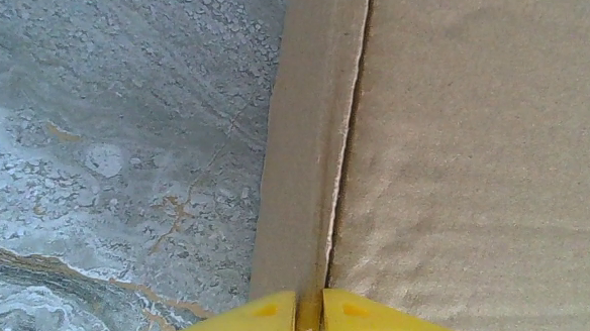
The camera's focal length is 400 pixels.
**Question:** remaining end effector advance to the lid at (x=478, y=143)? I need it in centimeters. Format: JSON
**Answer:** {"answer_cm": 7}

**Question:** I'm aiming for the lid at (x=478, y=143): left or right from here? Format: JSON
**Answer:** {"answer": "right"}

